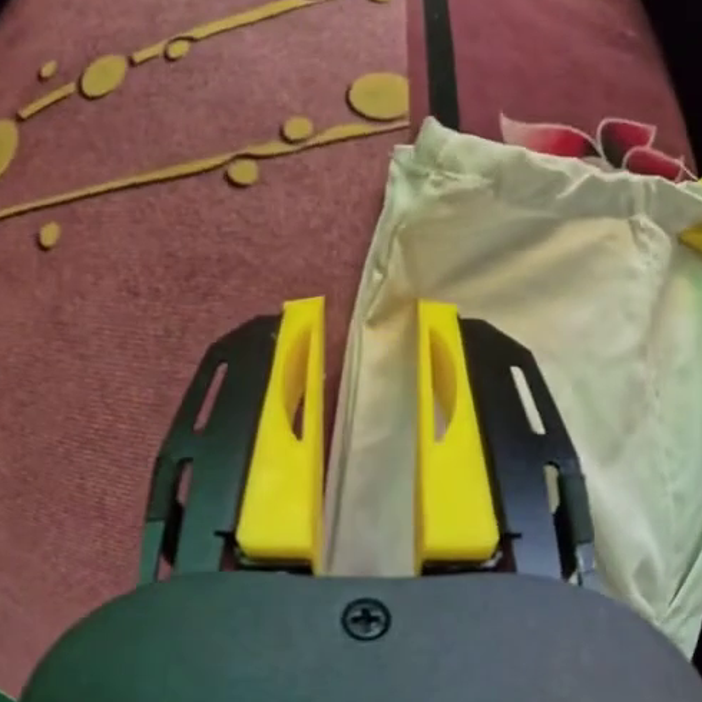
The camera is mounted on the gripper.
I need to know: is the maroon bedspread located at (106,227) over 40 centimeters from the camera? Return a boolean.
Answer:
False
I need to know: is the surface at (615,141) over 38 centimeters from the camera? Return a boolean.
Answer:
False
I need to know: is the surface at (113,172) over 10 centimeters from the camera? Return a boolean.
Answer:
True
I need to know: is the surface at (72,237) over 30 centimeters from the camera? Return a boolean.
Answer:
False
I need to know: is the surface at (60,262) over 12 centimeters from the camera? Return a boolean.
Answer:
True
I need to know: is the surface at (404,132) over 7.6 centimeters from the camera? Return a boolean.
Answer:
True
